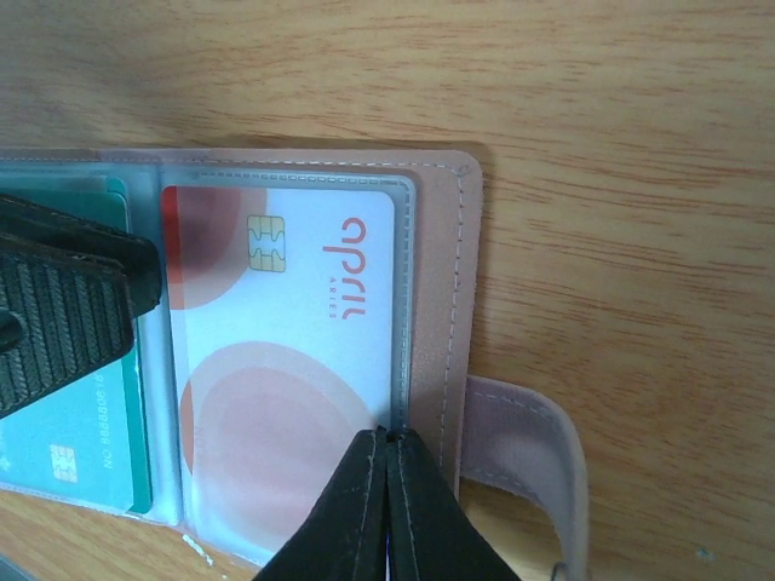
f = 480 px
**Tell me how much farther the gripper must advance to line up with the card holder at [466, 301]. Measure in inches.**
0.2 inches from the fingertips.

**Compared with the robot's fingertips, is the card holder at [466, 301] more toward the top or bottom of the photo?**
The card holder at [466, 301] is closer to the top edge than the robot's fingertips.

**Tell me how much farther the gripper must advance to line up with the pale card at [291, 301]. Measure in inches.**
0.5 inches from the fingertips.

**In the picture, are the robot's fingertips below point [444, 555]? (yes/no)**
No.

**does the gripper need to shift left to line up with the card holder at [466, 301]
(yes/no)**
no

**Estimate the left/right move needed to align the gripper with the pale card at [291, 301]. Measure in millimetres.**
19 millimetres left.

